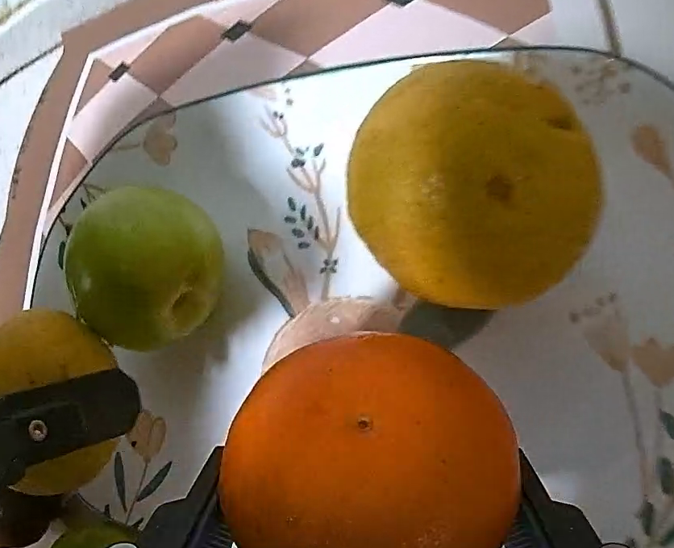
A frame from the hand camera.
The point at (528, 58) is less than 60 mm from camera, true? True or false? False.
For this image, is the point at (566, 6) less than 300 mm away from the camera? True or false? True.
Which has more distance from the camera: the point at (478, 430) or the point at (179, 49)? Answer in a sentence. Looking at the point at (179, 49) and the point at (478, 430), the one further back is the point at (179, 49).
